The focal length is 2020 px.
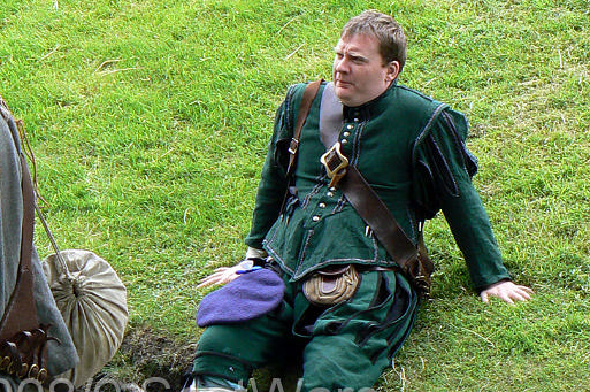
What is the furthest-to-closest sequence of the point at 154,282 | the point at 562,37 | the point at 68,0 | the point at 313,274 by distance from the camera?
the point at 68,0
the point at 562,37
the point at 154,282
the point at 313,274

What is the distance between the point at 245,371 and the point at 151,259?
2.80 meters

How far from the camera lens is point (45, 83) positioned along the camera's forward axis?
14573mm

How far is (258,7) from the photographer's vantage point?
603 inches

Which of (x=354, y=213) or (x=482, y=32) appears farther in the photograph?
(x=482, y=32)

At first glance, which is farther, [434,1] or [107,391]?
[434,1]

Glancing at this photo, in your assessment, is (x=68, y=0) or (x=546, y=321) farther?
(x=68, y=0)

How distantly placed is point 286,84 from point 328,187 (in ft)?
14.5

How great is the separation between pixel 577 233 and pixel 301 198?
1.80 m

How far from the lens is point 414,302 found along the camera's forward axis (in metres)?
9.38

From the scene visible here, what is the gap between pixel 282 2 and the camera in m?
15.3

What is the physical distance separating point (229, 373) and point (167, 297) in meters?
2.24

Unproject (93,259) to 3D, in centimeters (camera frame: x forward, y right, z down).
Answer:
(841, -84, 26)

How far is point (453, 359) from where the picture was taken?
9.39m

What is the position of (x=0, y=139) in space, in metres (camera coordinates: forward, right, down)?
(6.82, -0.99, -0.19)

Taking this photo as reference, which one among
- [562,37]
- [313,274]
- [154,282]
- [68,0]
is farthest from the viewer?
[68,0]

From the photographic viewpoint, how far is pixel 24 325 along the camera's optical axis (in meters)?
7.04

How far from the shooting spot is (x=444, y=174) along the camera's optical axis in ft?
30.4

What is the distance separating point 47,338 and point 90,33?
8.40 metres

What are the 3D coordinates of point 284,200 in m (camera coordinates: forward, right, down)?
(9.98, -0.05, 0.02)

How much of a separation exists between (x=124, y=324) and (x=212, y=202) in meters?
3.71

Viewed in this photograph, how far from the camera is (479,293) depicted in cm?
993

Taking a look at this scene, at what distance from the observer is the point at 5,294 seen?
6984 mm
